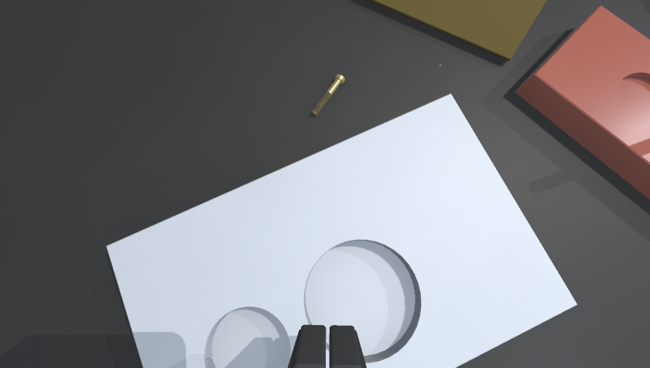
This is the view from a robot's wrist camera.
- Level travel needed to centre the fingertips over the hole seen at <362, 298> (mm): 17
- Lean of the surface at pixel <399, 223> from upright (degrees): 90
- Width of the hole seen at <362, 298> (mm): 45
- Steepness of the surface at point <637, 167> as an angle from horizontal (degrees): 90
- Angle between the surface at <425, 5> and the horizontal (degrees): 33
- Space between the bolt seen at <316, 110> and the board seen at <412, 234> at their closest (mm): 20
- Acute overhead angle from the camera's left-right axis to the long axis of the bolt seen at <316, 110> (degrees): 55
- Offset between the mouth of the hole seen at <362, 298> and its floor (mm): 9
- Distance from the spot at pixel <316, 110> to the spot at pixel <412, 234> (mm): 71
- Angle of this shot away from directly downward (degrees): 13
